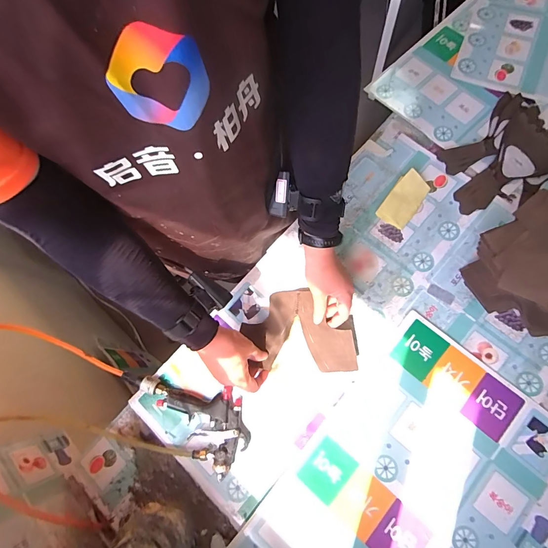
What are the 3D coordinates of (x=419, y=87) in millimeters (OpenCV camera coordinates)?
(333, -427, 726)

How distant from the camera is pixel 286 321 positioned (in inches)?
22.87

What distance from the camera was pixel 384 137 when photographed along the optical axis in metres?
0.693

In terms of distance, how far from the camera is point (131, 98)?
0.236 metres

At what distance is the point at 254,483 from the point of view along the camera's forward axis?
0.540 meters

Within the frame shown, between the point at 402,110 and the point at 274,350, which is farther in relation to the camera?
the point at 402,110

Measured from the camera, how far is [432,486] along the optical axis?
52.5cm

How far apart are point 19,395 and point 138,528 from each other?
17.50 inches

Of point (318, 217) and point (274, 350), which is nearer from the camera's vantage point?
point (318, 217)

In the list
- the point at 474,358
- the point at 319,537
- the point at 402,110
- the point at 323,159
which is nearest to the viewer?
the point at 323,159

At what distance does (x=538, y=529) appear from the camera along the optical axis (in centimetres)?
50.5

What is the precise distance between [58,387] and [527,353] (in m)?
1.021

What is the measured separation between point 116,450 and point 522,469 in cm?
69.3

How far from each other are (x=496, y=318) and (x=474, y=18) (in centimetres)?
73.0

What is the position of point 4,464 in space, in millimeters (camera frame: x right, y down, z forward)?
(-427, 302, 505)

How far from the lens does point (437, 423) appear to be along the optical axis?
540 mm

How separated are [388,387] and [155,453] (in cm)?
43.0

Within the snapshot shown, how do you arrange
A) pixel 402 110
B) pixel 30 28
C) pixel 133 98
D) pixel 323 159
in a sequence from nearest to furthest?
pixel 30 28 < pixel 133 98 < pixel 323 159 < pixel 402 110

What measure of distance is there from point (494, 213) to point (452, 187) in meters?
0.095

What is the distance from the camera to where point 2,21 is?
0.567ft

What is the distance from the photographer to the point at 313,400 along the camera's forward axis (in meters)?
0.567

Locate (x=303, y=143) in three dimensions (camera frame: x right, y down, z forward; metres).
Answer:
(0.038, -0.166, 0.406)

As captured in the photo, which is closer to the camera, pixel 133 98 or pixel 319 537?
pixel 133 98
